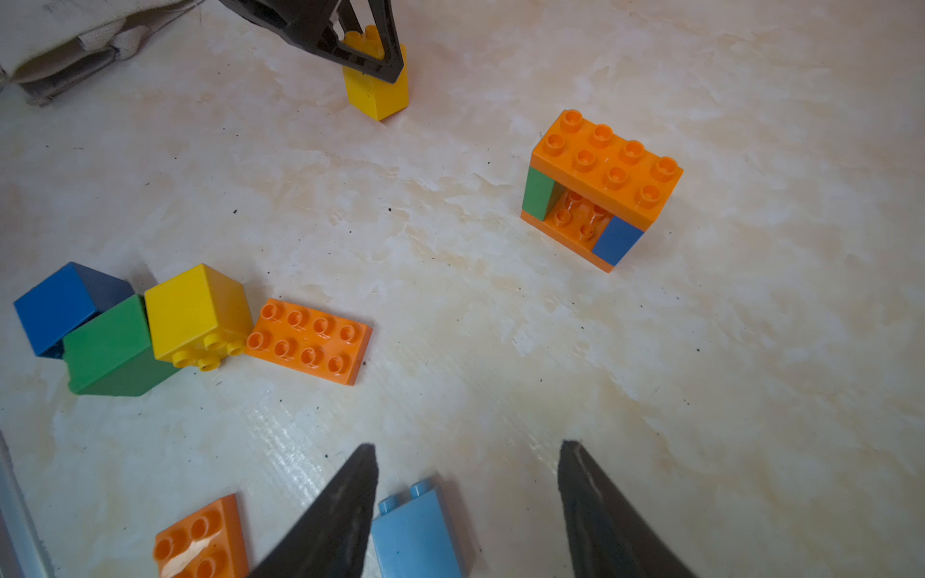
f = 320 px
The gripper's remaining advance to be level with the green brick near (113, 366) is 6.0 cm.
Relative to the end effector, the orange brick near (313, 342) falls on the left.
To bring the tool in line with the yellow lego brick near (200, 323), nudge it left.
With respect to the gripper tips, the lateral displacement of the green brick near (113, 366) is 17.4 cm left.
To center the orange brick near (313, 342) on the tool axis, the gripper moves 8.6 cm left and 2.2 cm down.
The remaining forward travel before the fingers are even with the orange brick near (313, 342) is 8.3 cm.
